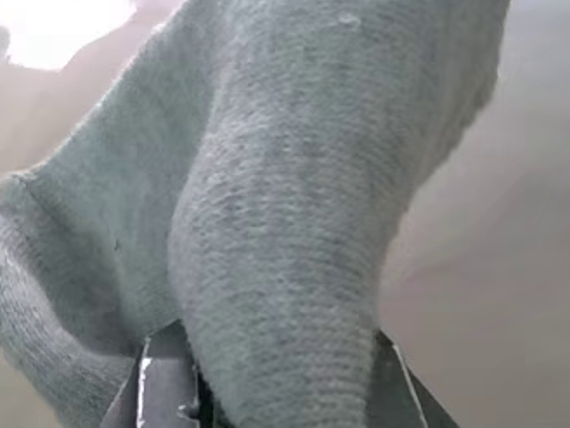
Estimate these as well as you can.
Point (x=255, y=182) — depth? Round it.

7 cm or so.

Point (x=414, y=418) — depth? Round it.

6 cm or so.

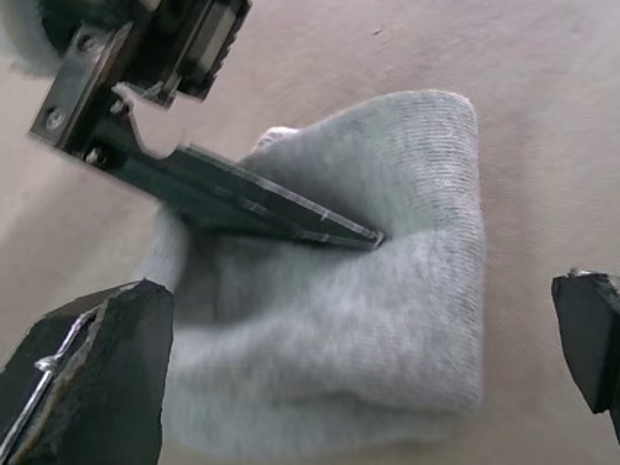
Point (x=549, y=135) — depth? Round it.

14 cm or so.

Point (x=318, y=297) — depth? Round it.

13 cm or so.

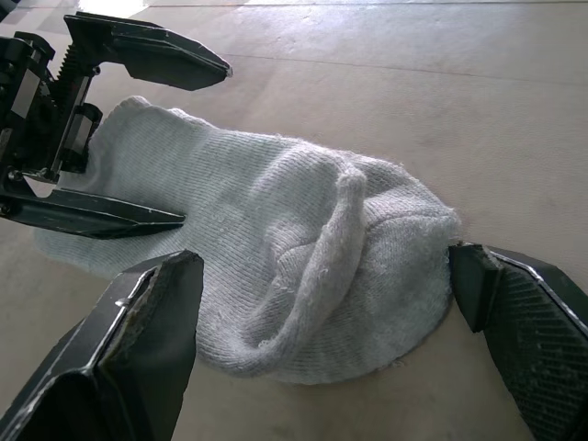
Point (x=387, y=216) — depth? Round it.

10 cm or so.

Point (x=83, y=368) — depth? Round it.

6 cm or so.

